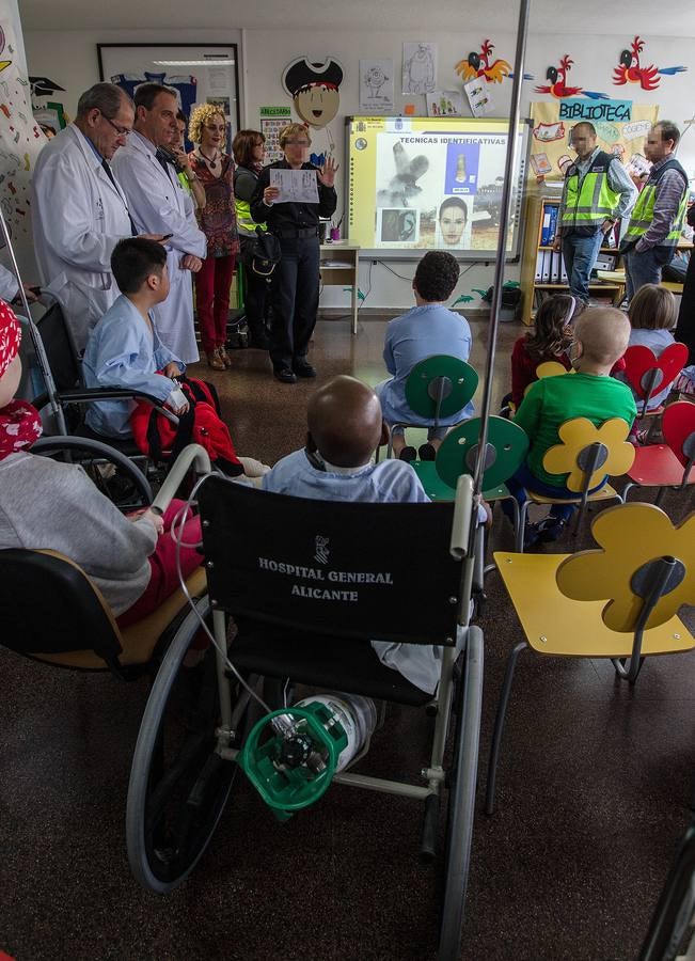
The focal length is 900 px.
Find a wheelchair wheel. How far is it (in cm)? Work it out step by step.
Pixel: (177, 769)
Endpoints: (162, 893), (199, 602)
Size in pixels = √((199 − 162)² + (893 − 602)²) = 293 px
Physical size ≈ 60.6 cm
Distance = focal length × physical size ÷ size in pixels = 900 × 60.6 ÷ 293 = 186.1 cm
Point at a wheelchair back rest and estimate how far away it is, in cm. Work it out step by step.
Pixel: (331, 564)
Endpoints: (203, 536), (459, 589)
Size in pixels = √((459 − 203)² + (589 − 536)²) = 261 px
Physical size ≈ 46.3 cm
Distance = focal length × physical size ÷ size in pixels = 900 × 46.3 ÷ 261 = 159.7 cm
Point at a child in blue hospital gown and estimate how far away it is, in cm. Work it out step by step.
Pixel: (356, 481)
Endpoints: (324, 387), (428, 692)
Size in pixels = √((428 − 324)² + (692 − 387)²) = 322 px
Physical size ≈ 64.4 cm
Distance = focal length × physical size ÷ size in pixels = 900 × 64.4 ÷ 322 = 180.0 cm
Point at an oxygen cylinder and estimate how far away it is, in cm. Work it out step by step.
Pixel: (305, 749)
Endpoints: (255, 787), (369, 699)
Size in pixels = √((369 − 255)² + (787 − 699)²) = 144 px
Physical size ≈ 27.2 cm
Distance = focal length × physical size ÷ size in pixels = 900 × 27.2 ÷ 144 = 170.0 cm
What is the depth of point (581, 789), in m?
2.106
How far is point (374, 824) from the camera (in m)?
2.015
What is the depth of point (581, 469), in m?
2.404
